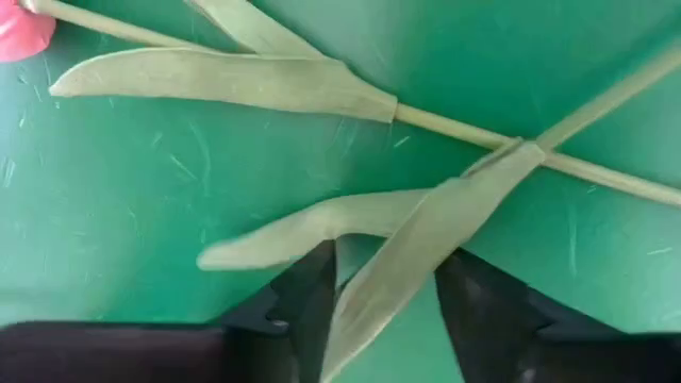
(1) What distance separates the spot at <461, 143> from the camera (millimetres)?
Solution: 101 mm
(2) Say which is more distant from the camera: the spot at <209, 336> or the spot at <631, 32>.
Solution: the spot at <631, 32>
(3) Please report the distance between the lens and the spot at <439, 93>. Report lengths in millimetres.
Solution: 99 mm
